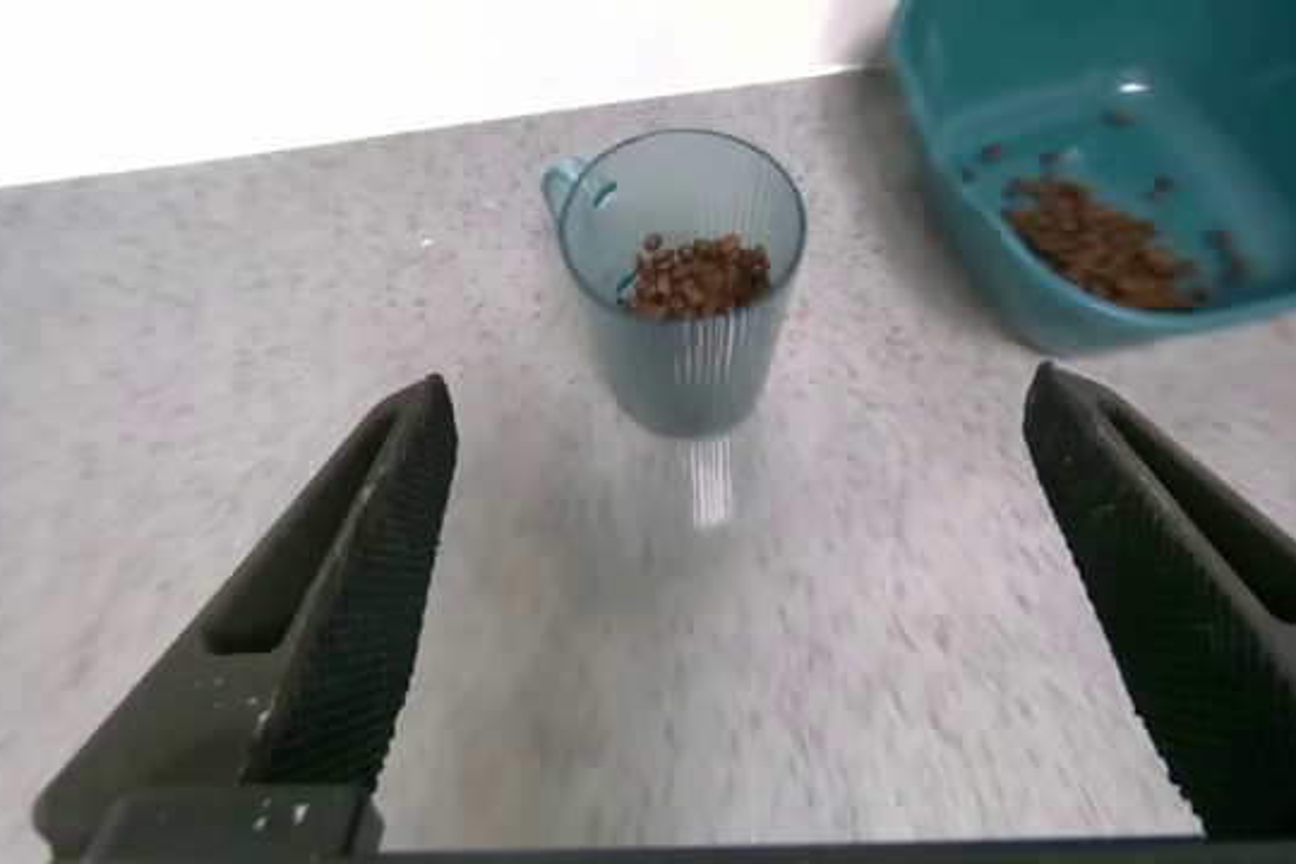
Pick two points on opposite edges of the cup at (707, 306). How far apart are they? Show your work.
True size: about 12.2 cm
Endpoints: (653, 132), (742, 418)
Apparent size = sqrt((742 - 653)^2 + (418 - 132)^2) = 300 px
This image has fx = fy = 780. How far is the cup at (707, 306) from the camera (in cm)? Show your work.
Depth = focal length * true size / apparent size = 780 * 12.2 / 300 = 31.7 cm
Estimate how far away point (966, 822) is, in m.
0.279
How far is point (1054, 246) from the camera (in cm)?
36.9
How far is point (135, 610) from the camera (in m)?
0.325
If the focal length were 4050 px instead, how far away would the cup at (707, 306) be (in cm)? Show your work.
Depth = focal length * true size / apparent size = 4050 * 12.2 / 300 = 164.7 cm
